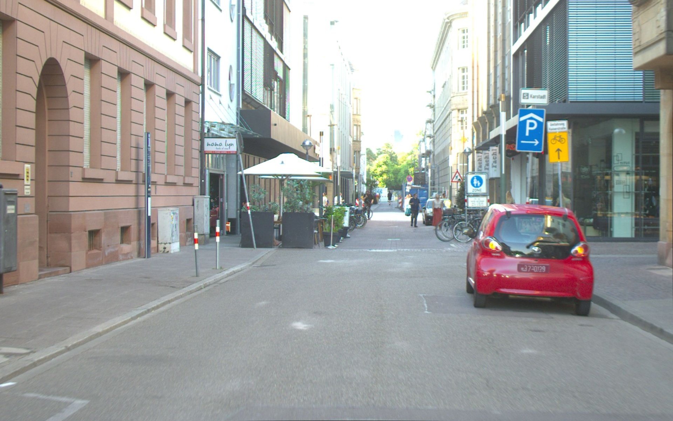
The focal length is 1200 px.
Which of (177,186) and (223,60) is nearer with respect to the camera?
(177,186)

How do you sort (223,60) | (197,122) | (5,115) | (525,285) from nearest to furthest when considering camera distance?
(525,285), (5,115), (197,122), (223,60)

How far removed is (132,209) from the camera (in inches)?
1017

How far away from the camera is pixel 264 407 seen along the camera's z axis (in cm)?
905

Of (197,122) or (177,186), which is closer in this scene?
(177,186)

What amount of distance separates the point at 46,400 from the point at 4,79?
32.0 ft

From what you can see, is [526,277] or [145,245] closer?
[526,277]

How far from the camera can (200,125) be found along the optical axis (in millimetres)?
34628

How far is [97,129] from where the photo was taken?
23736mm

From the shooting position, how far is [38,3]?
1897 cm

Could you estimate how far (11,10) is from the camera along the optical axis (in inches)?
698

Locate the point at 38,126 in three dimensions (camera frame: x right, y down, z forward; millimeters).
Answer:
(-4696, -1263, 19048)

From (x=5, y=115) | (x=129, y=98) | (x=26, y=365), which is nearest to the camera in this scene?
(x=26, y=365)

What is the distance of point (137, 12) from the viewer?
26.2 meters

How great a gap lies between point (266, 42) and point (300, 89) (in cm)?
1611

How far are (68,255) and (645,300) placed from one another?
397 inches

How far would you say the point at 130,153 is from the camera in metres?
26.4

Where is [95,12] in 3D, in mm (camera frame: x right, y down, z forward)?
(-4430, -3582, 22330)

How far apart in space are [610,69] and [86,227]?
19805mm

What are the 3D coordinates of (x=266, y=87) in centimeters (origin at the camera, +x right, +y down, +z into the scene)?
(-276, -480, 4892)

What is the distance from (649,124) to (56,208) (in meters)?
21.1

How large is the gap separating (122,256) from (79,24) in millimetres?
5235

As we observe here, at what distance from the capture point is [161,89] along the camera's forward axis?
29.2 metres
